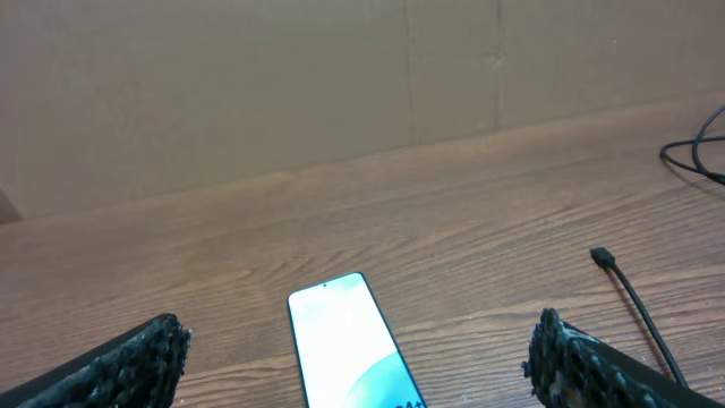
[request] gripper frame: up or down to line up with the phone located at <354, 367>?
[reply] down
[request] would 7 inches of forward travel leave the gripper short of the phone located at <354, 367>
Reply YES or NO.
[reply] NO
